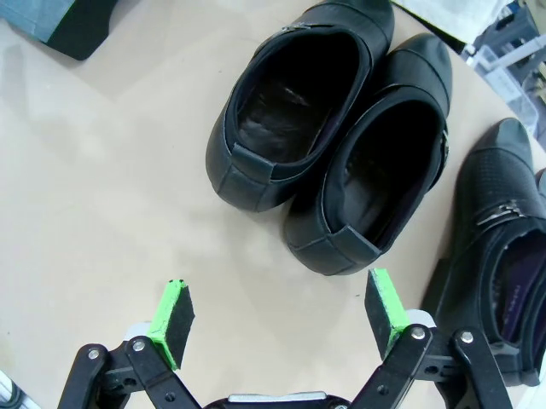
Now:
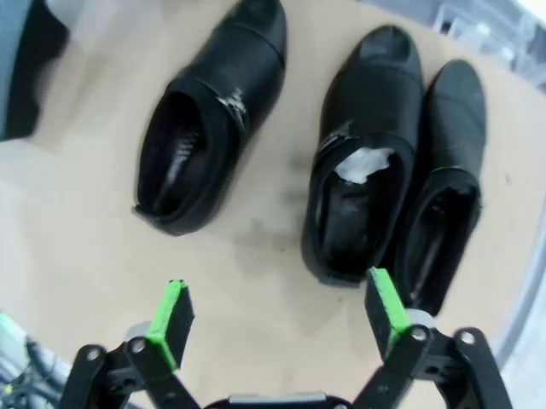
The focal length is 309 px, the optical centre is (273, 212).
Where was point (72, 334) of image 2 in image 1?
[53, 365]
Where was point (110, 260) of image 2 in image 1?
[161, 280]
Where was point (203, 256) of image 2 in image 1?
[310, 304]
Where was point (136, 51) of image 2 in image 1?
[277, 26]
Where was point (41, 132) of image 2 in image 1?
[97, 63]
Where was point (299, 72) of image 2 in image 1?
hidden
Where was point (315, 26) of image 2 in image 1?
[458, 95]
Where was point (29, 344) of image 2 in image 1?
out of view
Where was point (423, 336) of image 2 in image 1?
on the gripper
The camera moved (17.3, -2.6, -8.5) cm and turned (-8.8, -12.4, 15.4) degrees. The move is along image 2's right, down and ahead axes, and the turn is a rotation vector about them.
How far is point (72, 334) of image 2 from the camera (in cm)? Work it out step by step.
In image 1: (53, 365)
Lens distortion: too large to triangulate
Depth by eye ≈ 35.2 cm
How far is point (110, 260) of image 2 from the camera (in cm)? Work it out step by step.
In image 1: (161, 280)
Lens distortion: too large to triangulate
Depth by eye ≈ 33.8 cm
